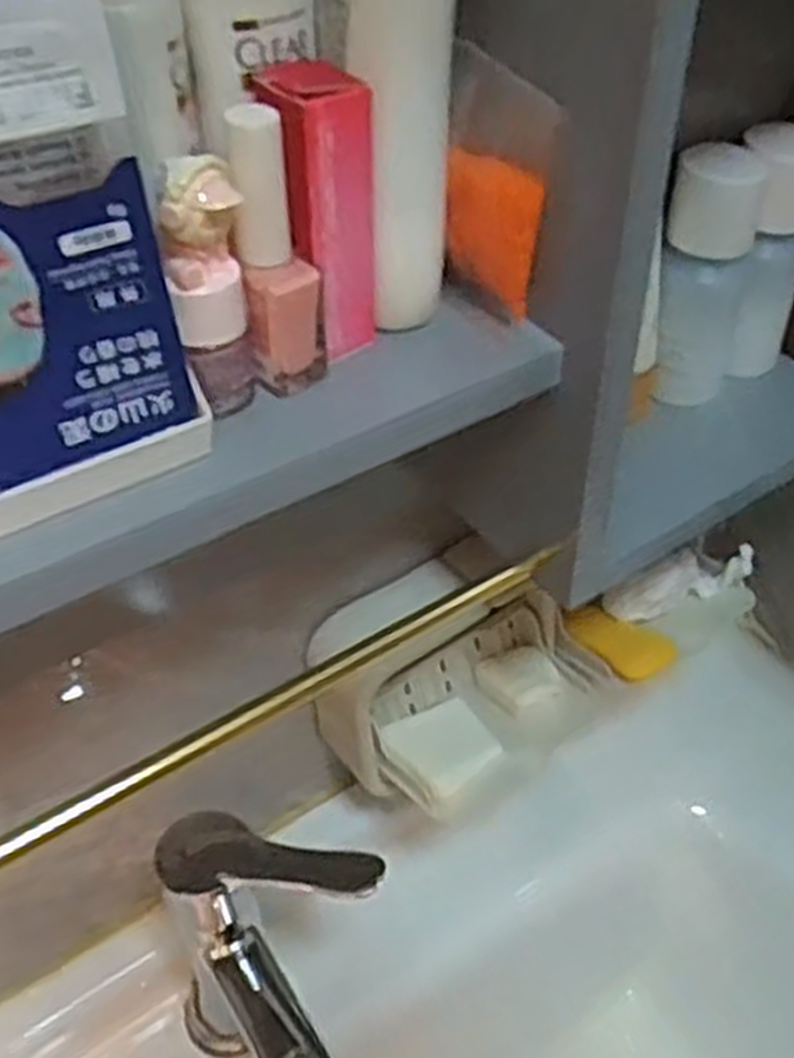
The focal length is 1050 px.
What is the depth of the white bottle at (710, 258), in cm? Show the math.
Opposite edges: (726, 143), (677, 407)
Real size ≈ 13.3 cm
Size in pixels = √((726 − 677)² + (407 − 143)²) = 269 px
Distance from the camera = focal length × real size ÷ size in pixels = 1050 × 13.3 ÷ 269 = 51.9 cm
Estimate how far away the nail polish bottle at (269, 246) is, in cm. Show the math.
Opposite edges: (249, 101), (297, 392)
Real size ≈ 9.3 cm
Size in pixels = √((297 − 249)² + (392 − 101)²) = 295 px
Distance from the camera = focal length × real size ÷ size in pixels = 1050 × 9.3 ÷ 295 = 33.1 cm
